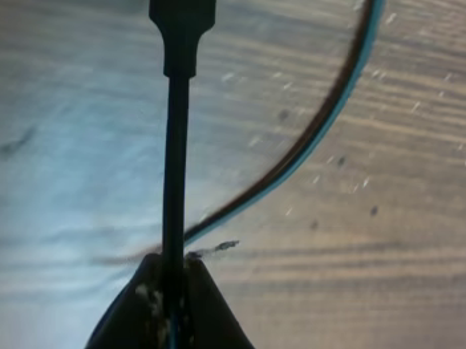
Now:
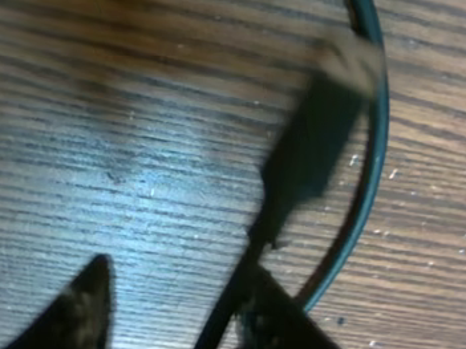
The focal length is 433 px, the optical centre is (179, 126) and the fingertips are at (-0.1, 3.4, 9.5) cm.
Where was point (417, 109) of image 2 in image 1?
out of view
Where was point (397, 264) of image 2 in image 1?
[390, 106]
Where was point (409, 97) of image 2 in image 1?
out of view
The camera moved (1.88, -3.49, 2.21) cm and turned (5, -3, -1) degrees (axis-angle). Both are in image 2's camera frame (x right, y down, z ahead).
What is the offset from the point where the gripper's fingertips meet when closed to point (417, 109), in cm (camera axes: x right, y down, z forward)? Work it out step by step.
Same point in image 1: out of view, so can't triangulate
Depth ≈ 10.8 cm
Right of the camera = (x - centre x) * depth / focal length = (417 - 179) * 10.8 / 433 = 5.9 cm
Down from the camera = (y - centre y) * depth / focal length = (109 - 126) * 10.8 / 433 = -0.4 cm
Offset = (right, down, depth) - fingertips = (5.9, -0.4, 10.8) - (-0.1, 3.4, 9.5) = (6.0, -3.8, 1.3) cm
Between the fingers? no
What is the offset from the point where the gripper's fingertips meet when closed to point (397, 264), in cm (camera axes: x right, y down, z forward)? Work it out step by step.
Same point in image 1: (390, 106)
Lens distortion: small
Without the rotation = (390, 106) rotated by (-5, 3, 1) degrees = (419, 148)
Shift in y = 148 - 264 = -116 px
Pixels from centre = 148 - 126 = 22 px
Depth = (focal length * move down - pixels from centre * move ahead) / shift = (433 * (-3.49) - 22 * 2.21) / (-116) = (-1511.17 - 48.62) / (-116) = -1559.79 / (-116) = 13.4 cm
Right of the camera = (x - centre x) * depth / focal length = (397 - 179) * 13.4 / 433 = 6.7 cm
Down from the camera = (y - centre y) * depth / focal length = (264 - 126) * 13.4 / 433 = 4.3 cm
Offset = (right, down, depth) - fingertips = (6.7, 4.3, 13.4) - (-0.1, 3.4, 9.5) = (6.8, 0.9, 3.9) cm
Between the fingers? no
